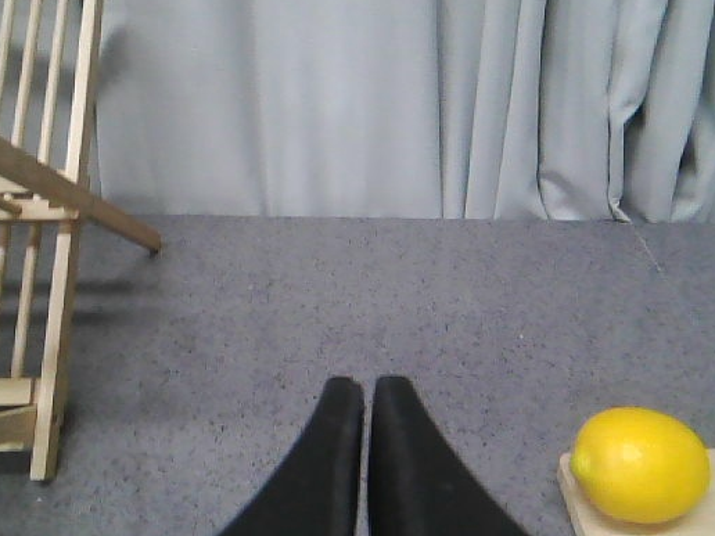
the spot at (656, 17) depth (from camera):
60.8 cm
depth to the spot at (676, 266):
68.8 cm
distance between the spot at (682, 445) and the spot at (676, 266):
32.8 cm
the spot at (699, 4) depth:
60.4 cm
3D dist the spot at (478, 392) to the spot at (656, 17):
37.4 cm
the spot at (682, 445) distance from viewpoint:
40.6 cm
